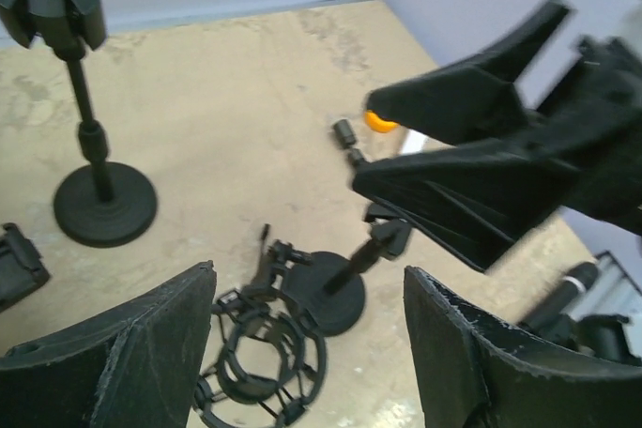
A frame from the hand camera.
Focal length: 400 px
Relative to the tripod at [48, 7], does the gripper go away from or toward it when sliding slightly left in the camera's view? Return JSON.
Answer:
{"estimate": "toward"}
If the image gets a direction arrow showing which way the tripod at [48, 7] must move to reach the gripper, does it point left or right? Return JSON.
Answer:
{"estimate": "right"}
